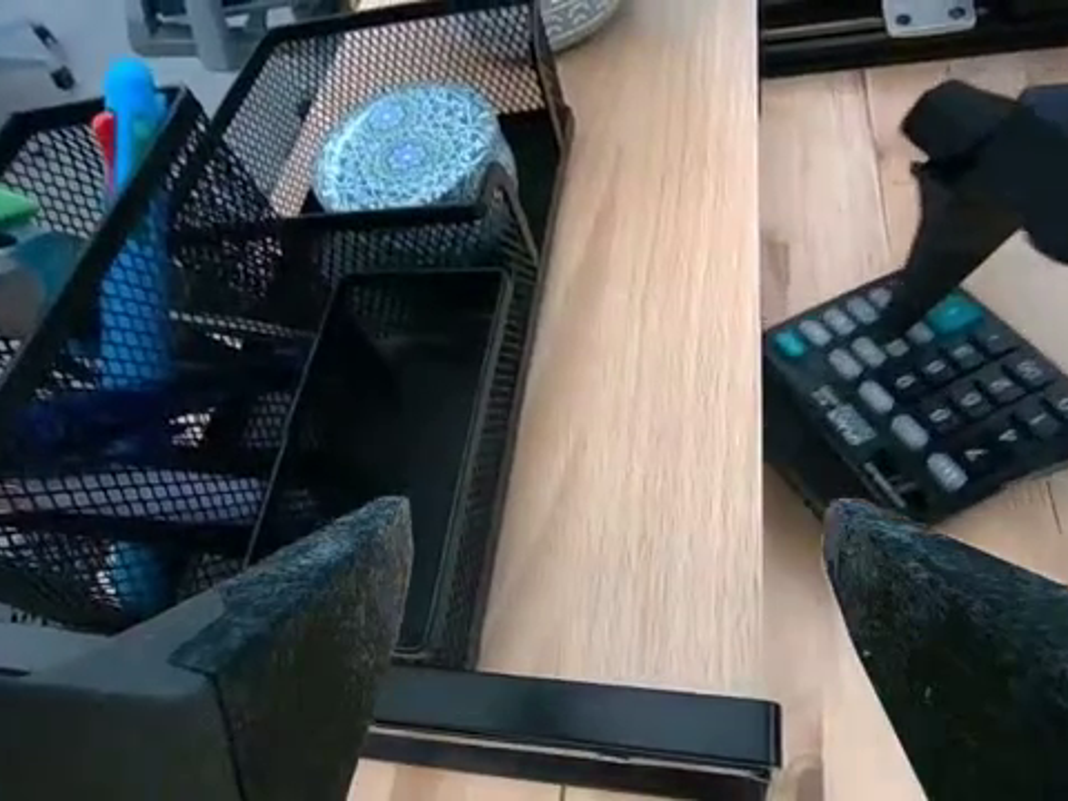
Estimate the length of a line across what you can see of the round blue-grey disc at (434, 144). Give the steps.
Real size ≈ 6.1 cm
Opposite edges: (318, 152), (505, 140)
Size in pixels = √((505 − 318)² + (152 − 140)²) = 187 px
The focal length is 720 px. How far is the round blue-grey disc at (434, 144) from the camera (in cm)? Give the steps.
Depth = focal length × real size ÷ size in pixels = 720 × 6.1 ÷ 187 = 23.5 cm
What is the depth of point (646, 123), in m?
0.267
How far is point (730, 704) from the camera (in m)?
0.124
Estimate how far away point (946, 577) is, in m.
0.079
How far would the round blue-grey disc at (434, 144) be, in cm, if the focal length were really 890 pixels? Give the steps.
Depth = focal length × real size ÷ size in pixels = 890 × 6.1 ÷ 187 = 29.0 cm
